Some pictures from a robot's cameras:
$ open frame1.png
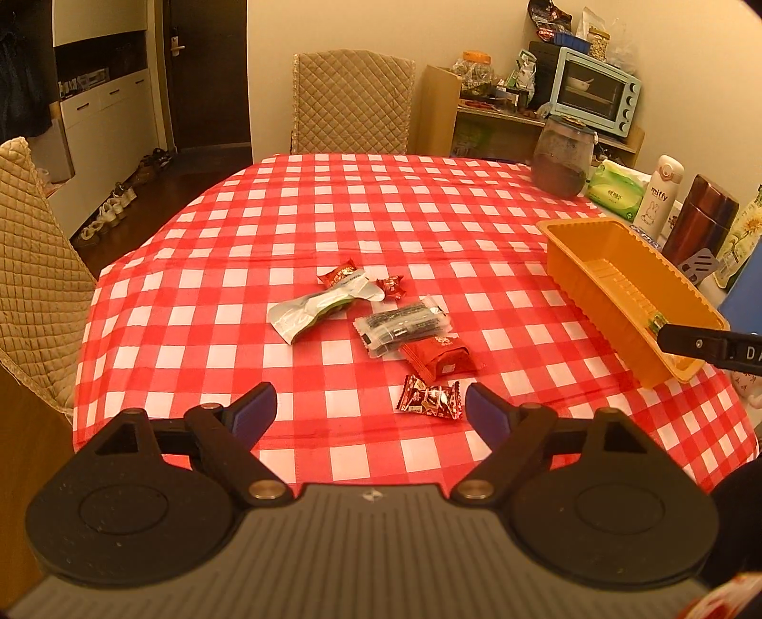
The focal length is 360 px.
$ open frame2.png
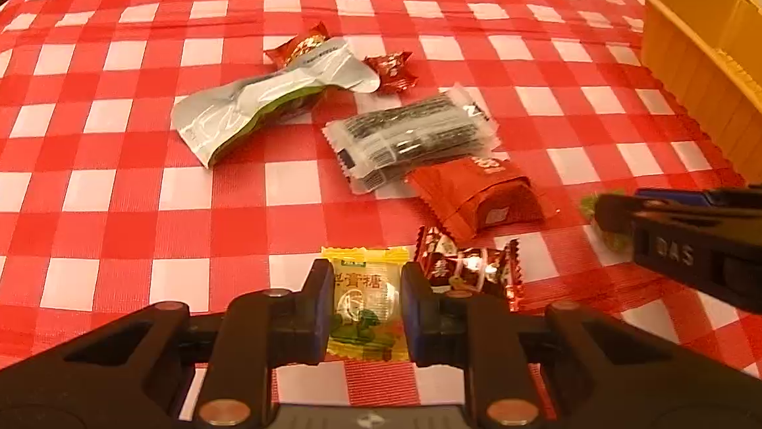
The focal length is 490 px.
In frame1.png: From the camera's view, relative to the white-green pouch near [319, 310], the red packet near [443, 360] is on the right.
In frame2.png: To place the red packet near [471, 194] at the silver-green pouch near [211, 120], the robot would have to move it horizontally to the left in the image.
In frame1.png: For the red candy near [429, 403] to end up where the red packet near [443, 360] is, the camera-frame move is 15 mm right, 33 mm up and 21 mm forward.
